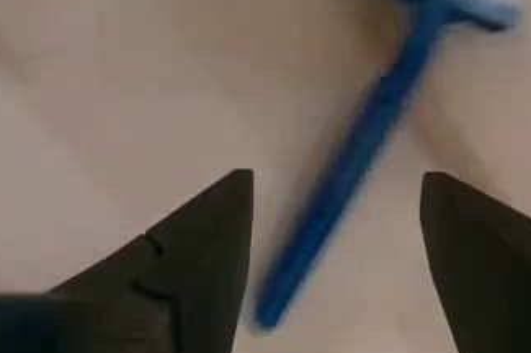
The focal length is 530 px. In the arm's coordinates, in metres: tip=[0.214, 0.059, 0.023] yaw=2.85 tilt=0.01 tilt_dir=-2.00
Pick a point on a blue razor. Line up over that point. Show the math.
Blue razor: at (388, 110)
Going straight down, the gripper lands at: (338, 120)
Offset right in the image ~ 0.013 m
Offset up in the image ~ 0.005 m
Image right, in the arm's axes = (cos(yaw), sin(yaw)) = (cos(2.85), sin(2.85)) = (-0.958, 0.287)
Image up, in the arm's axes = (-sin(yaw), cos(yaw)) = (-0.287, -0.958)
Move = offset right * image right + offset up * image up = 0.013 * (-0.958, 0.287) + 0.005 * (-0.287, -0.958) = (-0.014, -0.001) m
Target = tip + move = (0.214, 0.059) + (-0.014, -0.001) = (0.200, 0.058) m
Length of the move = sqrt((-0.014)**2 + (-0.001)**2) = 0.014 m
Lined up to begin with (within 0.02 m)? 0.014 < 0.02, so yes
